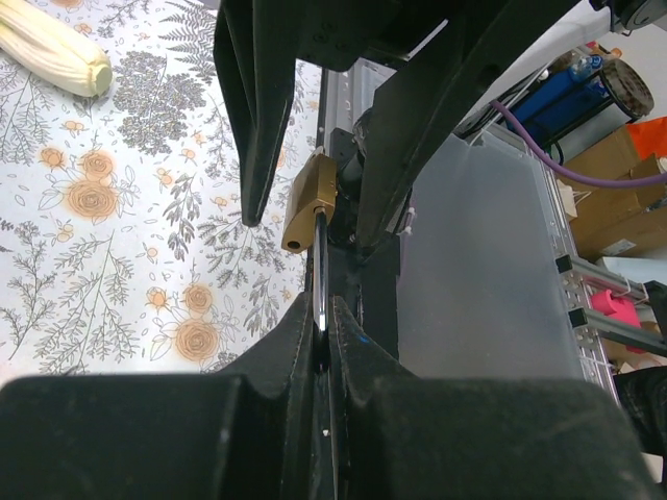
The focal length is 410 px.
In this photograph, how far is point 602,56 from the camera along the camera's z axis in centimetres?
216.0

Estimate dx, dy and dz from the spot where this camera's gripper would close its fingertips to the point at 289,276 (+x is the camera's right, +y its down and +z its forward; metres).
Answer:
(-0.040, 0.008, 0.318)

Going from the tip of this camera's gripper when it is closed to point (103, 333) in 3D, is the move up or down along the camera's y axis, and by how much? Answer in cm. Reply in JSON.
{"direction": "down", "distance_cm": 5.2}

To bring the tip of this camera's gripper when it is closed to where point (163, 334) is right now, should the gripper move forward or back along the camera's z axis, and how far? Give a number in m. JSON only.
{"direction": "forward", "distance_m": 0.227}

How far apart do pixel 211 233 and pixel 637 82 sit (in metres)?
2.45

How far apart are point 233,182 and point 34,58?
22.6 centimetres

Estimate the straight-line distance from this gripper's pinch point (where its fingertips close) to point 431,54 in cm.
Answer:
10.1

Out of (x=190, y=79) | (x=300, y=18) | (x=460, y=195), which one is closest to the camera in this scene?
(x=300, y=18)

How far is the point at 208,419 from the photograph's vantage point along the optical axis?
0.121 feet

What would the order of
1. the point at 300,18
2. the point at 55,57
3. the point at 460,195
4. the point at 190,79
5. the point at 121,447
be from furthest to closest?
the point at 460,195
the point at 190,79
the point at 55,57
the point at 300,18
the point at 121,447

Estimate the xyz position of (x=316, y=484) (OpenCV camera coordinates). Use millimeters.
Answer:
(-9, 221, 388)

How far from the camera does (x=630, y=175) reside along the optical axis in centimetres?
185.2

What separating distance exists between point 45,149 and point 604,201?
7.225 ft

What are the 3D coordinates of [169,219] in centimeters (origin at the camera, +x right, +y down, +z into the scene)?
(-16.3, -3.6, 42.7)

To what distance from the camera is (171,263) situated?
1.340 feet

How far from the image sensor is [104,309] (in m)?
0.36

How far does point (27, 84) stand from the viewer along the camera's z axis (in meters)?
0.41

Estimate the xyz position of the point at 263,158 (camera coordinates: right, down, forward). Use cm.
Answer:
(-2.2, -3.3, 14.3)

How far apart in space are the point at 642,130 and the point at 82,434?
2.47m

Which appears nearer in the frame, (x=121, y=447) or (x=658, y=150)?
(x=121, y=447)

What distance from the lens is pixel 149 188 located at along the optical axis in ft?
1.41

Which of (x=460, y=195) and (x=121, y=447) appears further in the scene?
(x=460, y=195)

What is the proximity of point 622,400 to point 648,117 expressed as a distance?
264.1 cm

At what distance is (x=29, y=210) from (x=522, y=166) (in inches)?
33.81

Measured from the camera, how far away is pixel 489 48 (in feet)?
0.43

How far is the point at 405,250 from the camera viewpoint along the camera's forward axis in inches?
22.86

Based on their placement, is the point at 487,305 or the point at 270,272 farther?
the point at 487,305
